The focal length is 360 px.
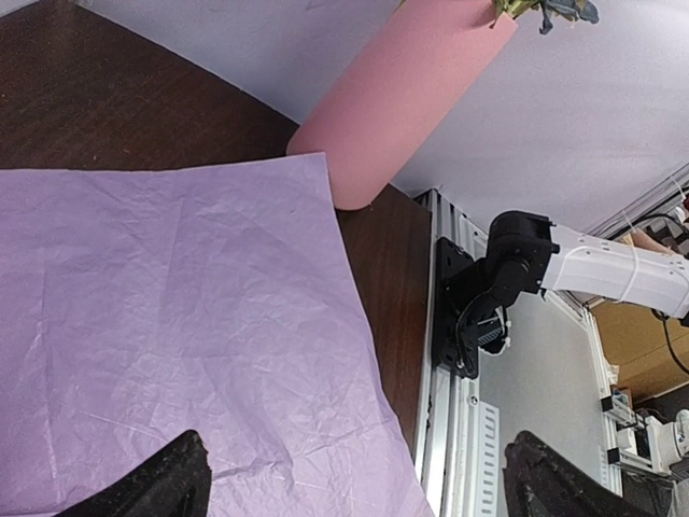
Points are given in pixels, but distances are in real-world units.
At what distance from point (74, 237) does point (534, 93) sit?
551 mm

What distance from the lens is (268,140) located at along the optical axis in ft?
1.34

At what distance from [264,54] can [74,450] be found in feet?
1.69

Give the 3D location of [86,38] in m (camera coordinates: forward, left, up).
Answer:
(0.317, 0.348, 0.301)

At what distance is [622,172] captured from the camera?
472mm

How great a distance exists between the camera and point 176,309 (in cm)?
24.9

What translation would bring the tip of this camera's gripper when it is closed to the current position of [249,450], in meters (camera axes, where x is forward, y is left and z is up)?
(0.132, 0.074, -0.073)

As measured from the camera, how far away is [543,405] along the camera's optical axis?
45.7cm

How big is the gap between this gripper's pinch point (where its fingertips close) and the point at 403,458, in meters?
0.22

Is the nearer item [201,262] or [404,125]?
[201,262]

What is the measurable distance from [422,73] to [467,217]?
370 mm

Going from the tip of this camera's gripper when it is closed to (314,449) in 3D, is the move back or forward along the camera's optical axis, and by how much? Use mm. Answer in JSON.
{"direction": "forward", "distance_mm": 155}

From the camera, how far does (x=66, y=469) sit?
15.1 cm

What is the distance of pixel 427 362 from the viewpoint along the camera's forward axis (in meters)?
0.37

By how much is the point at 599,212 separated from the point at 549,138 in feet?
0.62

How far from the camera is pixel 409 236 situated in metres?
0.47

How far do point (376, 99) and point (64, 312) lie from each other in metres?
0.31

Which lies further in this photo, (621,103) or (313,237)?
(621,103)

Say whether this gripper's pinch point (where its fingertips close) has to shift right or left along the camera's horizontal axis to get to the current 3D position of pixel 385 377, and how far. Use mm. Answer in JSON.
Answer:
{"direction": "right", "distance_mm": 29}

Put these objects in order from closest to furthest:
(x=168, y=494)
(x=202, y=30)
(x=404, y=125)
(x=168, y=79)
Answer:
(x=168, y=494) → (x=404, y=125) → (x=168, y=79) → (x=202, y=30)

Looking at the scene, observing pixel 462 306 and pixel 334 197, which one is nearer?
pixel 334 197

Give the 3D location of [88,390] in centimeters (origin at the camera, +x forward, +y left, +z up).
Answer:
(18.4, 17.3, -7.9)

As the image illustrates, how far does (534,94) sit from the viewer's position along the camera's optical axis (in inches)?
16.55

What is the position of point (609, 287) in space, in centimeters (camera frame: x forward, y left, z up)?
(32.1, -27.3, -1.9)

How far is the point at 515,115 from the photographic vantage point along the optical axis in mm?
453

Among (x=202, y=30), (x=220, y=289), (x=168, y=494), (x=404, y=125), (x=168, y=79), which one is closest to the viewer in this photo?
(x=168, y=494)

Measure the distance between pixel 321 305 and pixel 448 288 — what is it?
0.617 feet
